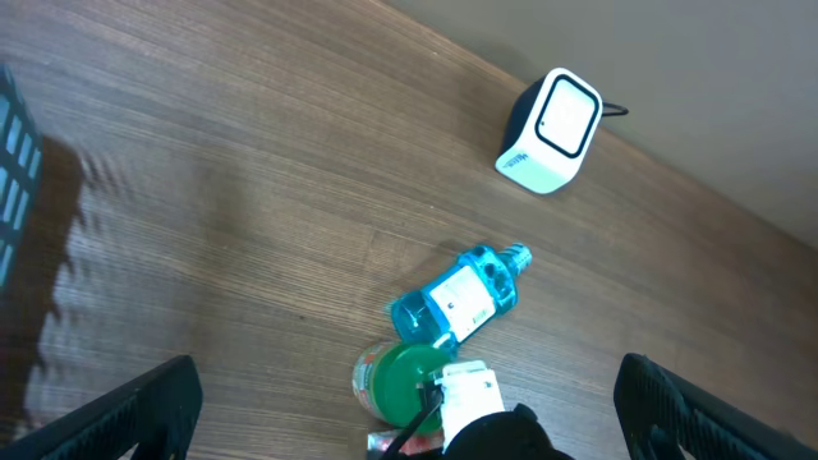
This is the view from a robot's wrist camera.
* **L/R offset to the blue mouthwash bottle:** Right by 3.3 cm.
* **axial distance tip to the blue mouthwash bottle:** 25.7 cm.
